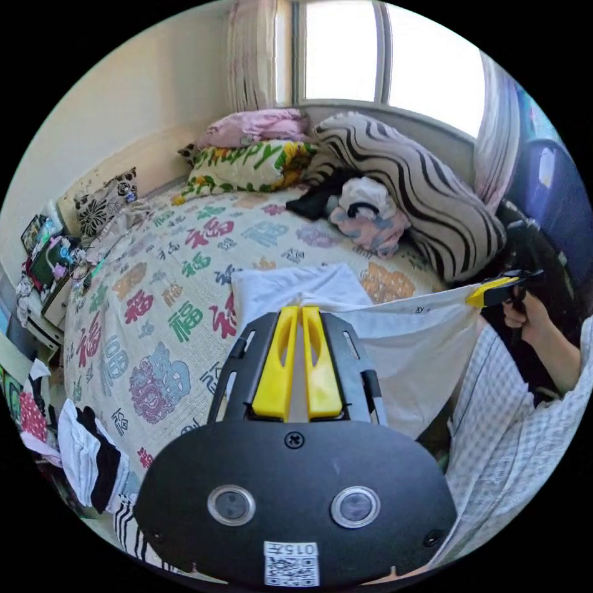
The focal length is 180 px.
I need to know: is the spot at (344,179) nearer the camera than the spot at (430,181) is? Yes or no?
No

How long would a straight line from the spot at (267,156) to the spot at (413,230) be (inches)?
36.9 inches

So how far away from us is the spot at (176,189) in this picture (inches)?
49.4 inches

